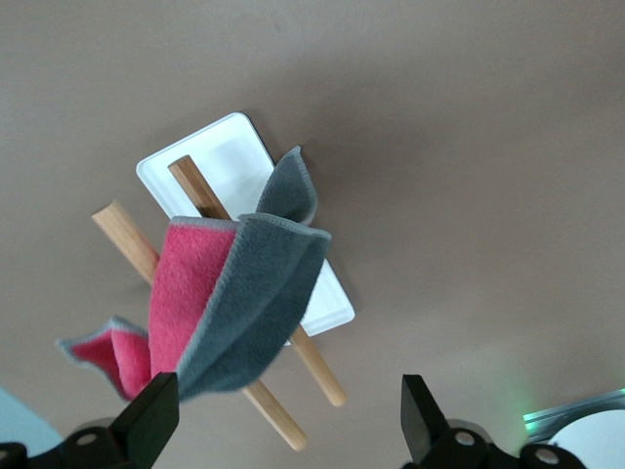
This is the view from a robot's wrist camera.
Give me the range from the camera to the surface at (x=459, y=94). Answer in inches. 12 in
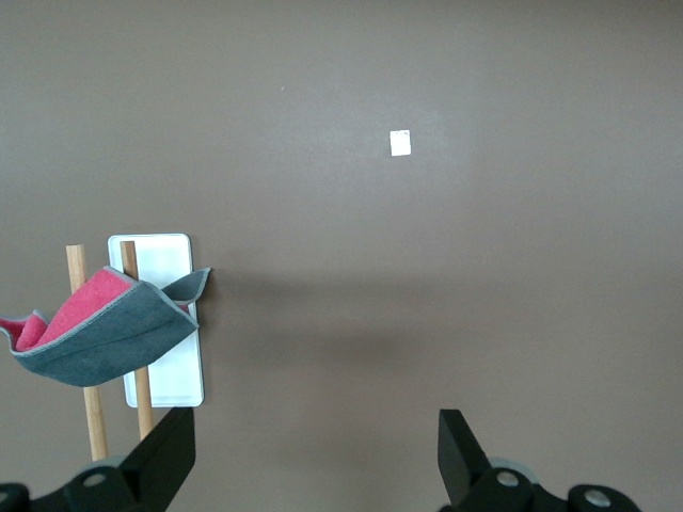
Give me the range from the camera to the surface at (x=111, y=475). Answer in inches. 4 in
